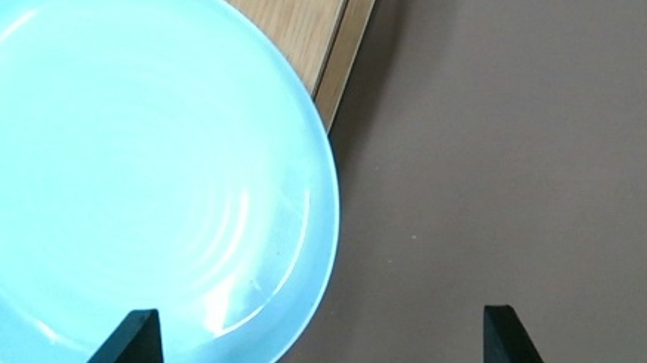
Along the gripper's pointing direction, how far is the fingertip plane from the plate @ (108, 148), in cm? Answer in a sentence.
In the pointing direction, the distance still to close between the jaws and the plate @ (108, 148) is 7.0 centimetres.
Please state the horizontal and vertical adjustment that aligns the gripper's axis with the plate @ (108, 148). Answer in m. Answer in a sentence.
The alignment correction needed for the plate @ (108, 148) in the tool frame is 0.089 metres left and 0.037 metres up.
